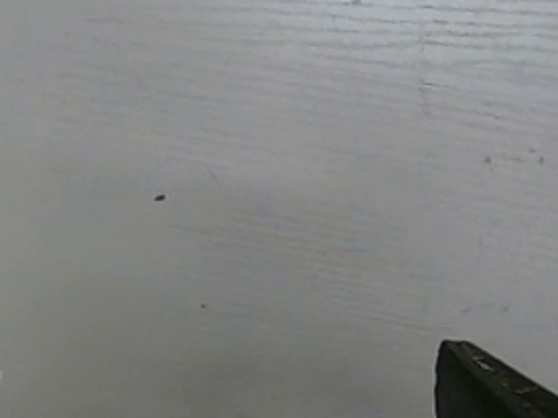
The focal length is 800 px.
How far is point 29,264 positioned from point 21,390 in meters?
0.051

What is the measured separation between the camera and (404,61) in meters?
0.290

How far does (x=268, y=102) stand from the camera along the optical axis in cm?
29.4

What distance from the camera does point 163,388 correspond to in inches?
12.00

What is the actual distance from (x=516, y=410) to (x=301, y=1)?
212 millimetres

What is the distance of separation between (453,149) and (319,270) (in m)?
0.065

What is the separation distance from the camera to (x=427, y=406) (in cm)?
29.7

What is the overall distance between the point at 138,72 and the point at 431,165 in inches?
4.42

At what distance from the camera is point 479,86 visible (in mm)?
288

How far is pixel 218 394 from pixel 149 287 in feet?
0.162

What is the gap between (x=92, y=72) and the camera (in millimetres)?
298

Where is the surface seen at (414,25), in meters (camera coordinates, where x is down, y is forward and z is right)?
(-0.064, 0.288, 0.048)

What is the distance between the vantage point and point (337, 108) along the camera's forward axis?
11.51 inches

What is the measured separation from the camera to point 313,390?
30.0 cm

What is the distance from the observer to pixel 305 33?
0.956ft

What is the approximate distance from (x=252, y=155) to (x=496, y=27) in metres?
0.096

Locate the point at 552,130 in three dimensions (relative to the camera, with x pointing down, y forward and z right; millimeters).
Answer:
(-27, 287, 96)

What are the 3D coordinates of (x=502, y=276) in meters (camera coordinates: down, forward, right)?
(0.025, 0.292, 0.081)
